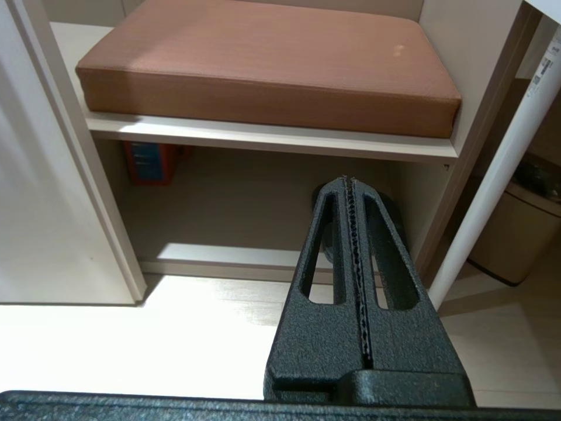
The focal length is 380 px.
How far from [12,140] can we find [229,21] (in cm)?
47.6

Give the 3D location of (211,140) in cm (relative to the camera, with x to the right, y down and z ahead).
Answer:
(-12.1, -12.4, 68.2)

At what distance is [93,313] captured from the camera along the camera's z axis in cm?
89.5

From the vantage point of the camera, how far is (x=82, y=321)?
0.88 m

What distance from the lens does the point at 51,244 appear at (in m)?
0.76

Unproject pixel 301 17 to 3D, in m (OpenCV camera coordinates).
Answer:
(0.050, -0.447, 0.871)

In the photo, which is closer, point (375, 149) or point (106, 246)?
point (375, 149)

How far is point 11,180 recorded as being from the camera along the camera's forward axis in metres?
0.66

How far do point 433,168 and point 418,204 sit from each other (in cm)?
12.0

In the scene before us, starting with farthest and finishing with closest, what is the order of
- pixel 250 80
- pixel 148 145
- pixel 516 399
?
pixel 148 145 → pixel 516 399 → pixel 250 80

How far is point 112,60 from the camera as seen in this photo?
67.6 cm

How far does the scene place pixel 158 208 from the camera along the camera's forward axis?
1060 millimetres

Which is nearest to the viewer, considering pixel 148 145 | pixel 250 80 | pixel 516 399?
pixel 250 80

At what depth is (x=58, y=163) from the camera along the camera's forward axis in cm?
63.0

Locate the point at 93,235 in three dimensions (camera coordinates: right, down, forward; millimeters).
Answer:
(-351, 47, 742)

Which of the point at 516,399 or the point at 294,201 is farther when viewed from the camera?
the point at 294,201

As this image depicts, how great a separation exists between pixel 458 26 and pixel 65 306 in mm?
1028

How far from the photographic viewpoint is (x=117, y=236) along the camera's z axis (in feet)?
2.52

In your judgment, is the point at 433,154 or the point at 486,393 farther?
the point at 486,393

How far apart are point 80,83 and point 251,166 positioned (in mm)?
557

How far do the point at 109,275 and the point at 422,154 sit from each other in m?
0.68

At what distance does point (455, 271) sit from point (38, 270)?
0.86m

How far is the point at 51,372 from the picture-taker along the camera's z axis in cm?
79.9
